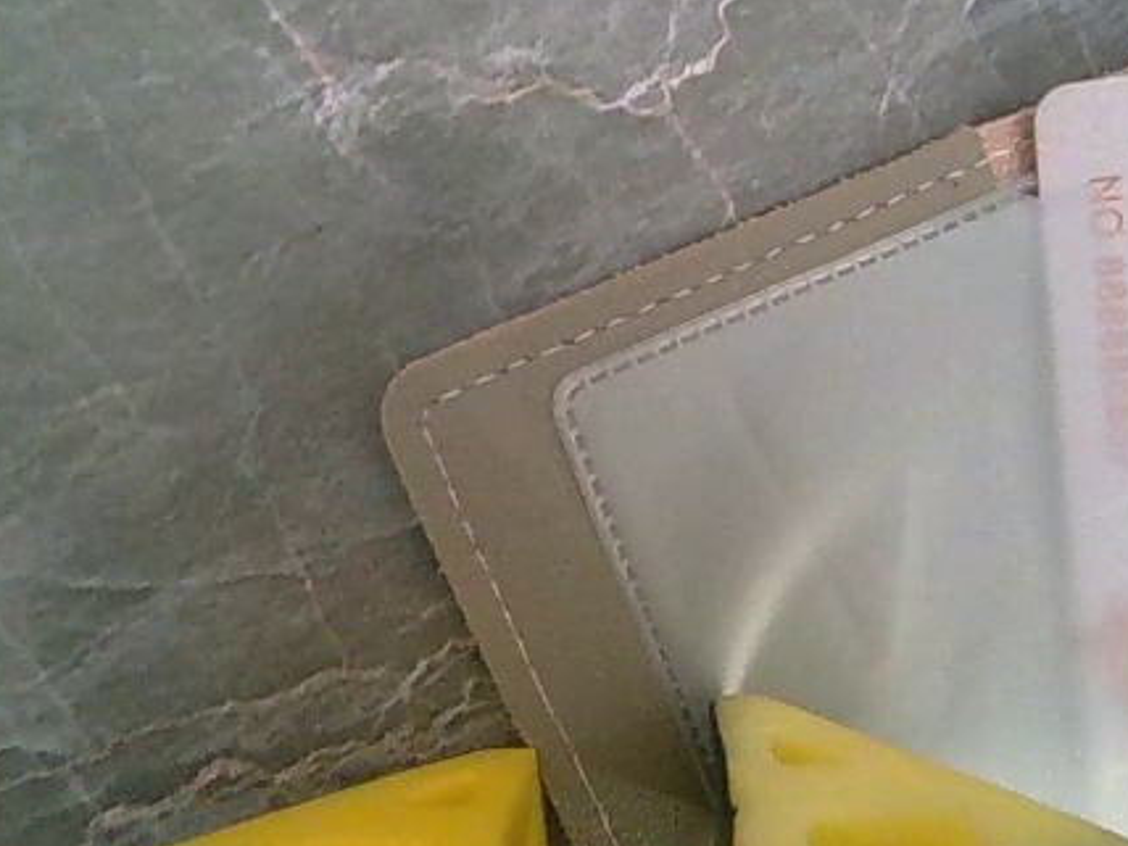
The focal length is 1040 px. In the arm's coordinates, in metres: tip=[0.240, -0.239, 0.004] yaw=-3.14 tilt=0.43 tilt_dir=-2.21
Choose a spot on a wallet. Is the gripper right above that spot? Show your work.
Wallet: pixel (760, 462)
Spot straight below the gripper: (617, 755)
Offset right in the image ~ 0.013 m
Offset up in the image ~ 0.026 m
Image right, in the arm's axes = (cos(yaw), sin(yaw)) = (cos(-3.14), sin(-3.14)) = (-1.000, -0.002)
Image up, in the arm's axes = (-sin(yaw), cos(yaw)) = (0.002, -1.000)
Move = offset right * image right + offset up * image up = 0.013 * (-1.000, -0.002) + 0.026 * (0.002, -1.000) = (-0.013, -0.026) m
Target = tip + move = (0.240, -0.239) + (-0.013, -0.026) = (0.227, -0.265) m
Distance to move = sqrt((-0.013)**2 + (-0.026)**2) = 0.029 m
Lined up (within 0.02 m)? 0.029 >= 0.02, so no
